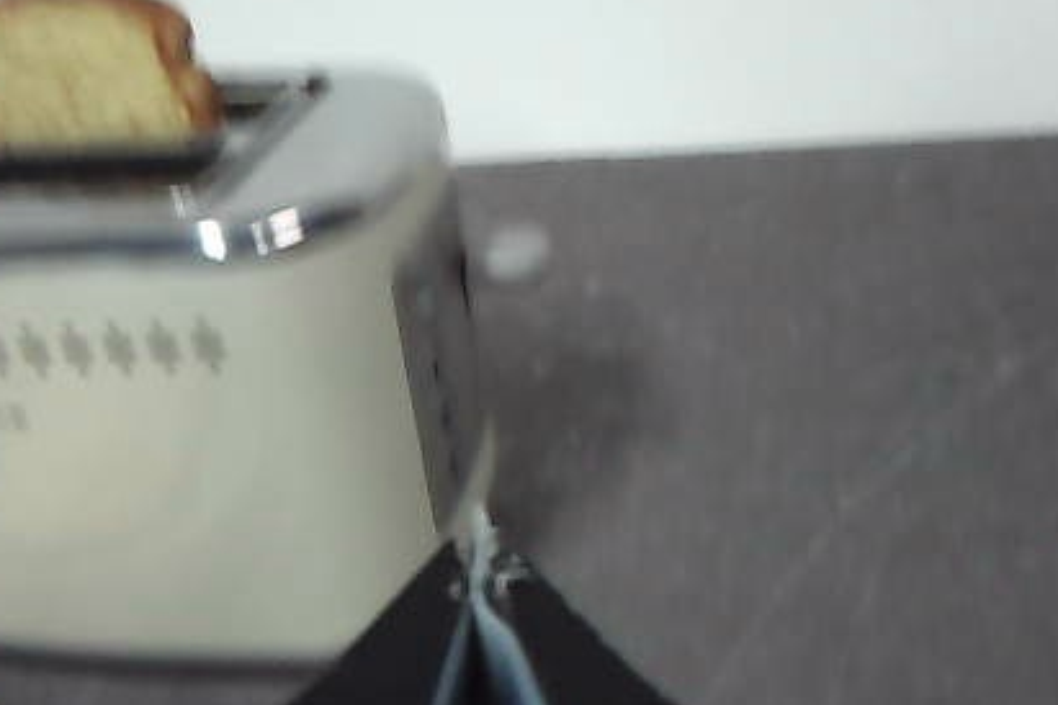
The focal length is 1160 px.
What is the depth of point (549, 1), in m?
0.753
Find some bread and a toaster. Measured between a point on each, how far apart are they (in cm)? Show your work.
Bread: pixel (55, 65), depth ≈ 39.5 cm
Toaster: pixel (111, 400), depth ≈ 34.9 cm
Offset across the image ≈ 11.6 cm
Depth offset = 39.5 − 34.9 = 4.6 cm
Straight-line distance = √(offset across the image² + depth offset²) = √(11.6² + 4.6²) = 12.5 cm
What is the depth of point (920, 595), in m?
0.413
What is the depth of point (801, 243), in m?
0.654
